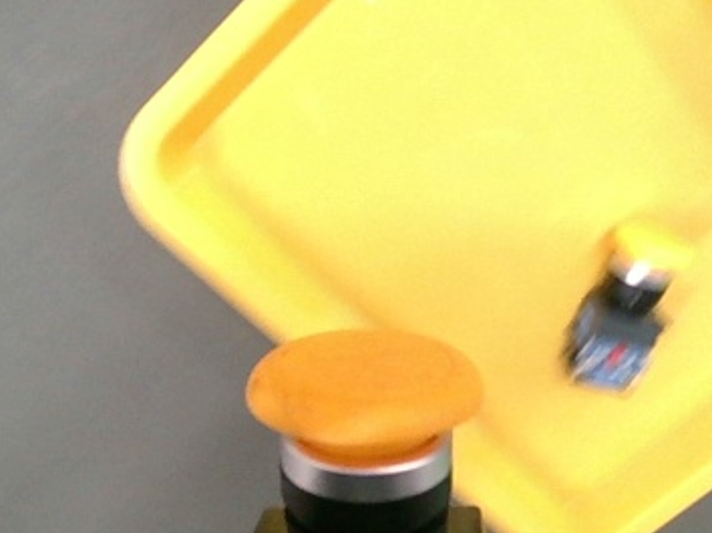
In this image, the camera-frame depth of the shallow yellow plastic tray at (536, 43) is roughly 0.349 metres.
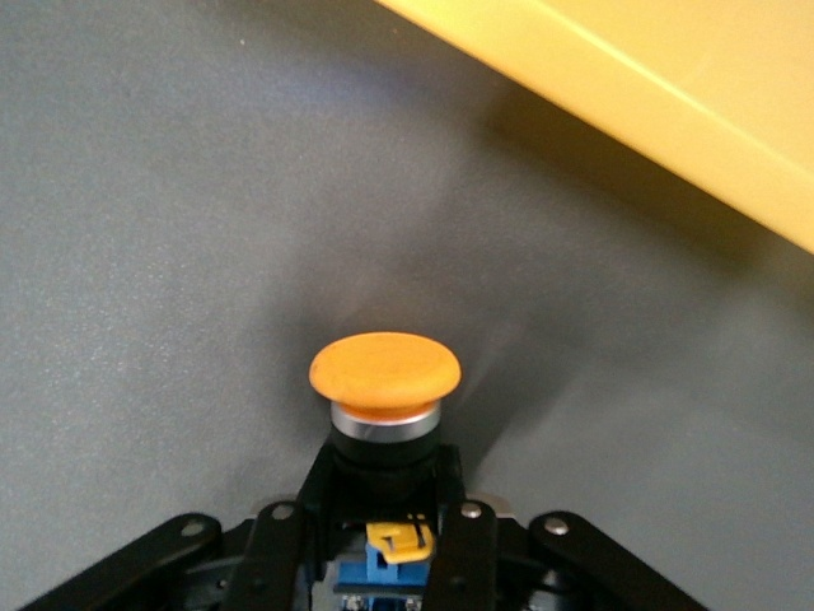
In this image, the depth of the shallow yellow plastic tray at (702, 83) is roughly 0.132 metres.
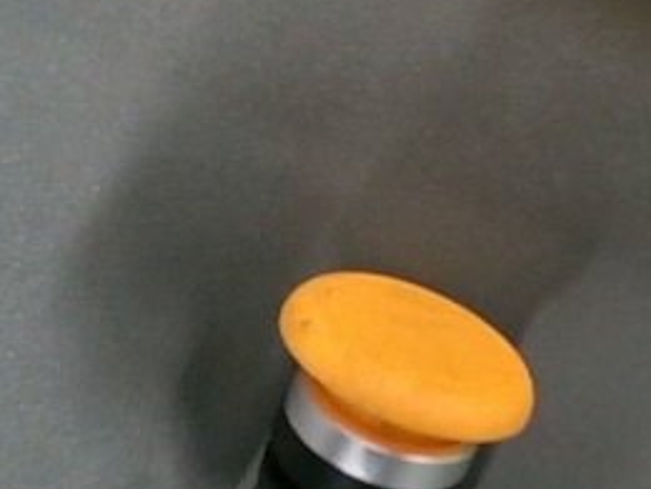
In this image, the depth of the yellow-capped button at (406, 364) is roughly 0.132 metres.
